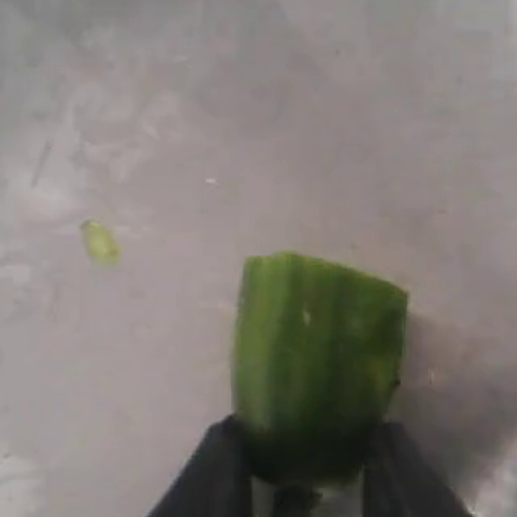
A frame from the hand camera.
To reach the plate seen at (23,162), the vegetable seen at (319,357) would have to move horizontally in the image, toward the left.
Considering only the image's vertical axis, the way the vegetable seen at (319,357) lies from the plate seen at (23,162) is down.
